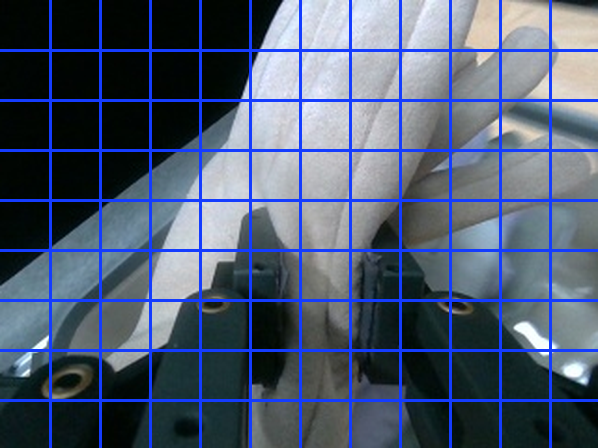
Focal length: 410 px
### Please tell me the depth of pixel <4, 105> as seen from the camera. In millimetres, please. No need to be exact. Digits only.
401

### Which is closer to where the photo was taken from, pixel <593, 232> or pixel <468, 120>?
pixel <468, 120>

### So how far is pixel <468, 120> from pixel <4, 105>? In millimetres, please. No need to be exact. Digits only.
469

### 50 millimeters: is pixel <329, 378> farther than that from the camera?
Yes.

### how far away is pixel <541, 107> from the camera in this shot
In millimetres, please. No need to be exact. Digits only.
200

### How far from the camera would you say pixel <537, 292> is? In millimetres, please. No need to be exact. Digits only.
234

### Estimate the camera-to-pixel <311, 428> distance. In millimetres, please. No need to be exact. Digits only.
87

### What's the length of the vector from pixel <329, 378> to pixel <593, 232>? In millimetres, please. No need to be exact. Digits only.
197

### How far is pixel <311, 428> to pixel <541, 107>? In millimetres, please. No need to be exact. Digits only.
188

